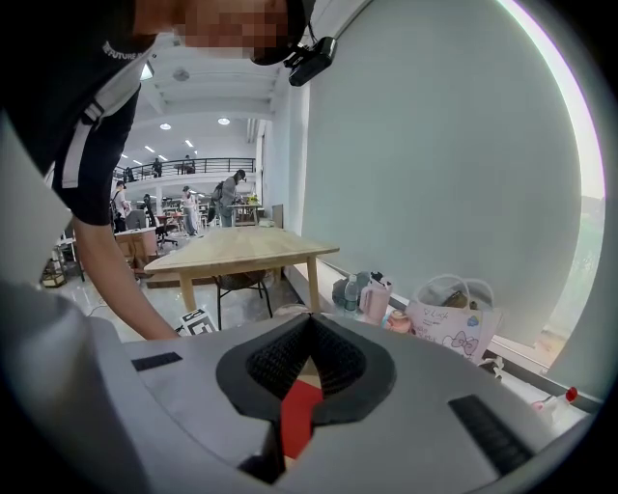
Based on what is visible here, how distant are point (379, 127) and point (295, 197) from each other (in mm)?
988

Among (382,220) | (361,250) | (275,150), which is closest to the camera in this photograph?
(382,220)

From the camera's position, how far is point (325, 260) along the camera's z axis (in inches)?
49.45

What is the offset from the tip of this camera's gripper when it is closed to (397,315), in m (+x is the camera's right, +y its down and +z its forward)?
(0.312, 0.205, 0.334)

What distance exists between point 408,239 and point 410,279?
0.583ft

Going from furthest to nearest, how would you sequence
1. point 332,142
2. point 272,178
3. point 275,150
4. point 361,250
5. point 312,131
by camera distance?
point 272,178 → point 275,150 → point 312,131 → point 332,142 → point 361,250

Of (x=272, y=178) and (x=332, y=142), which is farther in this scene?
(x=272, y=178)

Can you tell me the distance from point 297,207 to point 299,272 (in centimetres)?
64.6

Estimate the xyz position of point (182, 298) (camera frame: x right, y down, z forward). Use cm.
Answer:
(-146.8, 64.6, 128.1)

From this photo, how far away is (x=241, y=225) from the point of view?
7.924 ft

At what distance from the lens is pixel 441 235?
1.429 feet

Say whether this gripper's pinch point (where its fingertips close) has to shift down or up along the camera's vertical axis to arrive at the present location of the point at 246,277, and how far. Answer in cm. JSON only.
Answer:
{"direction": "down", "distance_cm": 21.1}

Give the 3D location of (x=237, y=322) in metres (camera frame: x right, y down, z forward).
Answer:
(-0.665, 0.728, 1.134)

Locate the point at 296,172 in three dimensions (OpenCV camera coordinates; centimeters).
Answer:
(-14.1, -70.4, 138.3)

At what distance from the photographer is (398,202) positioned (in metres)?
0.59

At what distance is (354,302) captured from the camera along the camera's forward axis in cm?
63.7

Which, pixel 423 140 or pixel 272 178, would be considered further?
pixel 272 178

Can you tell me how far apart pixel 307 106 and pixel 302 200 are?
1.06 metres

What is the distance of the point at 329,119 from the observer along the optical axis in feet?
3.15

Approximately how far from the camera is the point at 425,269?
1.660 feet

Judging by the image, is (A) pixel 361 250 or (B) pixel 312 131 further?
(B) pixel 312 131

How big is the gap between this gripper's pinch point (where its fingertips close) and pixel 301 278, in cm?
119.0

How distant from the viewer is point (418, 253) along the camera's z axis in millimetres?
531

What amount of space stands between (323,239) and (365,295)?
30.03 inches

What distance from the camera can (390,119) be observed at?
526 mm

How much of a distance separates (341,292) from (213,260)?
0.63 m

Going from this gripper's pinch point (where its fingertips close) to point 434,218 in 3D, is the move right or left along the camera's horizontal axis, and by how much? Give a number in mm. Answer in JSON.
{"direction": "right", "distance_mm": 476}
